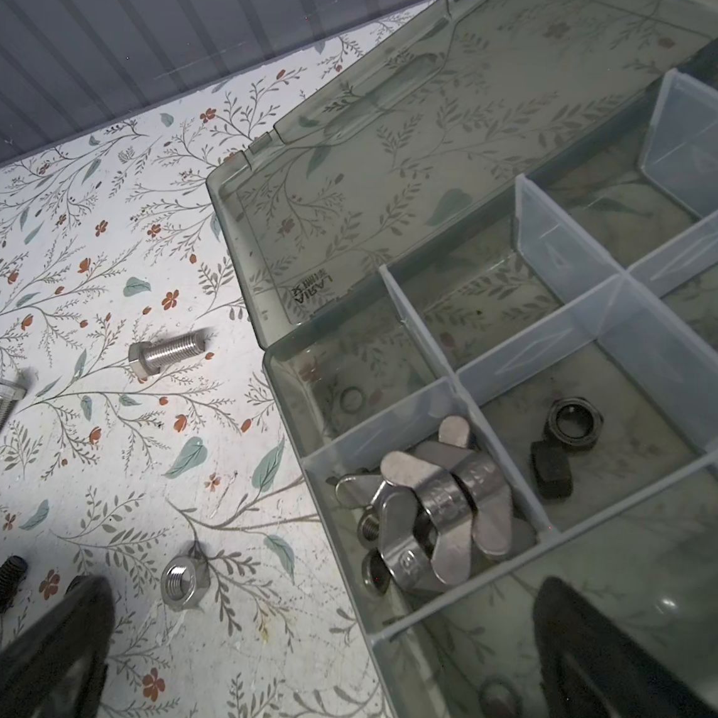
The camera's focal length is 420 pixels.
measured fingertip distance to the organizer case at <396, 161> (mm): 279
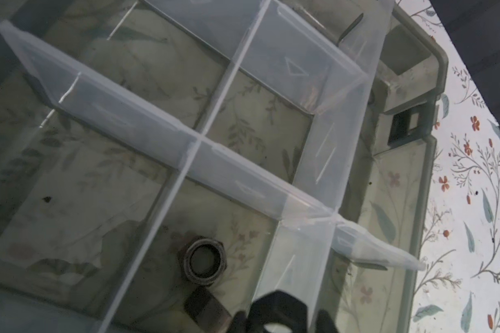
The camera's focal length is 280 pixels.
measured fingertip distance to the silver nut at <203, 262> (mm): 61
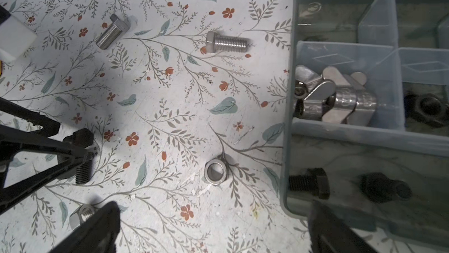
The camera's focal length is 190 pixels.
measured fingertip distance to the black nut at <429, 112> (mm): 205
